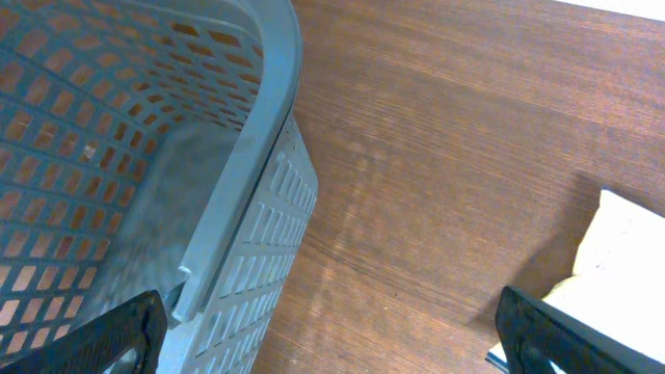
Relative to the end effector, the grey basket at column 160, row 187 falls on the left.
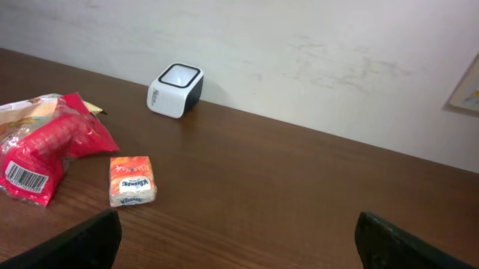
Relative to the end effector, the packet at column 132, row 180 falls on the left.
